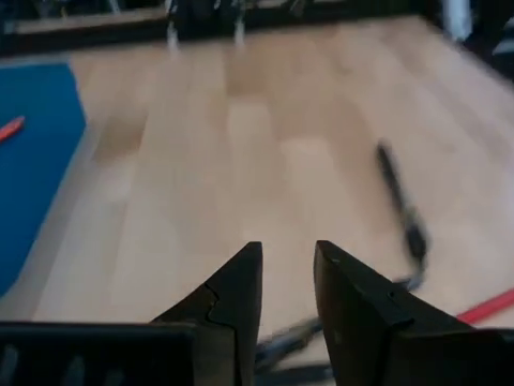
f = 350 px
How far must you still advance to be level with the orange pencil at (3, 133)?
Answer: 278 millimeters.
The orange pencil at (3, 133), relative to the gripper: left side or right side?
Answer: Left.
